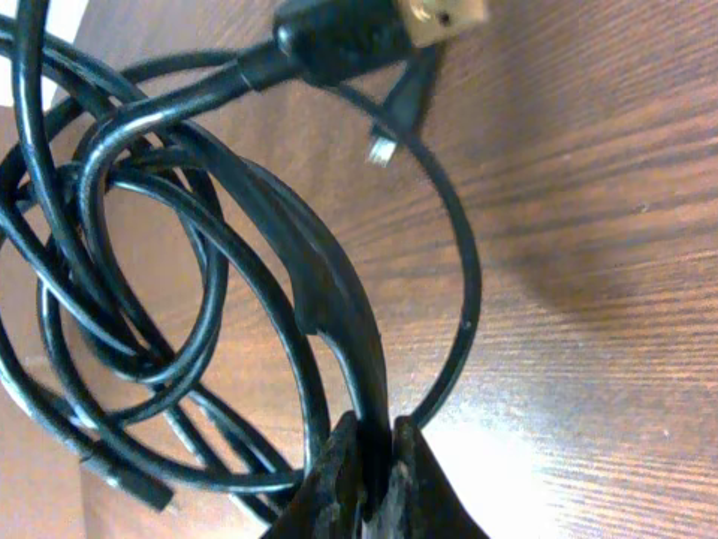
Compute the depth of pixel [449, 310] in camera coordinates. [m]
0.186 metres.
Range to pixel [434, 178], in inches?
7.4 inches.
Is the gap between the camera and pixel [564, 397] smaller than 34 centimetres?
Yep.
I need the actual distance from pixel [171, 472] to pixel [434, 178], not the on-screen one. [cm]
13.2 centimetres.
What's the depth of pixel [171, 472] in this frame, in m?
0.132 metres.
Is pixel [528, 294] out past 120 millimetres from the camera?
Yep.
